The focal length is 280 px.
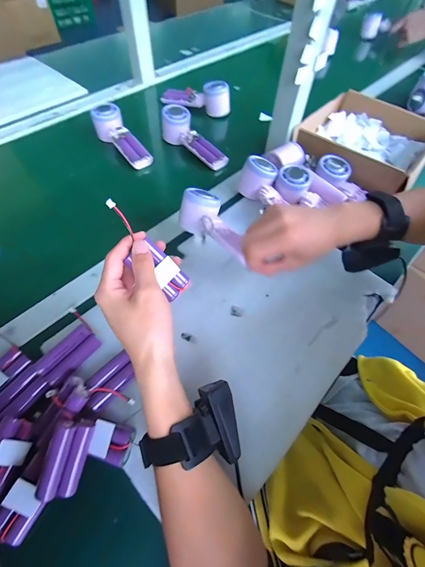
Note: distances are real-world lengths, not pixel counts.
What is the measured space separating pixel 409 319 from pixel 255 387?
101.2cm

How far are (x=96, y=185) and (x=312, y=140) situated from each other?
1.977ft

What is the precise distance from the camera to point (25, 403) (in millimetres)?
294

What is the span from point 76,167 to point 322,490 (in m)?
0.892

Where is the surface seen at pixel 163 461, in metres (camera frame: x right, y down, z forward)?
(-0.039, 0.143, 0.224)

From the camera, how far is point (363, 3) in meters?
1.180

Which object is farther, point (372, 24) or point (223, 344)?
point (372, 24)

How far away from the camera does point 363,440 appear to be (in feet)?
1.324

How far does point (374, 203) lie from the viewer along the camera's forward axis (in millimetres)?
330

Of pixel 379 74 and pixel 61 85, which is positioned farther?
pixel 379 74

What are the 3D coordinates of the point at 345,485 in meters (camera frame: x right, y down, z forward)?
(0.179, 0.271, 0.374)

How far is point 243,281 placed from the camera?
1.309 ft

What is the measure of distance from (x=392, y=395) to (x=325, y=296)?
215mm

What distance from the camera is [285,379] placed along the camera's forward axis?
0.334 meters

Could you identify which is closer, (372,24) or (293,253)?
(293,253)

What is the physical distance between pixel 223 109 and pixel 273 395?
0.611m

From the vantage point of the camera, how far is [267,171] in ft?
1.494

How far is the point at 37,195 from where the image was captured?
0.757 meters

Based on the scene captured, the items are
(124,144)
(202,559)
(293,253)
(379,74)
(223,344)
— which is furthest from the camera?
(379,74)

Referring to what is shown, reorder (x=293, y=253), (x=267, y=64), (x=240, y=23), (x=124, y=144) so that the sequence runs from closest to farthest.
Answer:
(x=293, y=253)
(x=124, y=144)
(x=267, y=64)
(x=240, y=23)

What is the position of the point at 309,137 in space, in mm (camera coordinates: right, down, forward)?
(172, -261, 497)

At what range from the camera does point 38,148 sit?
71.5 cm

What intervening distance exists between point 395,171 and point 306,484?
0.507 m
